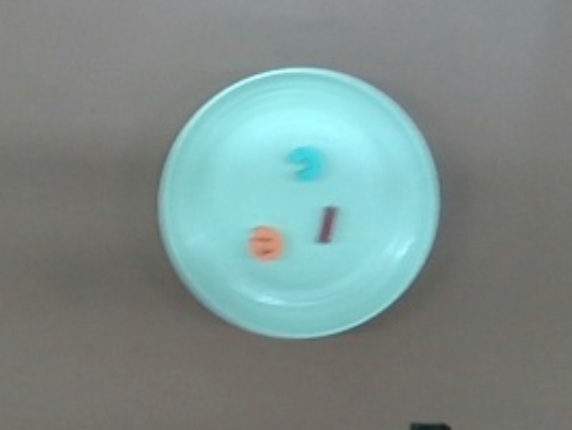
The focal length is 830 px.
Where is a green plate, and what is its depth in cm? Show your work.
Location: (300, 184)
Edges: (160, 203), (439, 203)
Apparent size = 439 - 160 = 279 px
Physical size ≈ 20.0 cm
Depth = focal length * physical size / apparent size = 830 * 20.0 / 279 = 59.5 cm
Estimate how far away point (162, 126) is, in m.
0.615
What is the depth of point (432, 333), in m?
0.625
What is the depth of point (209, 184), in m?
0.612
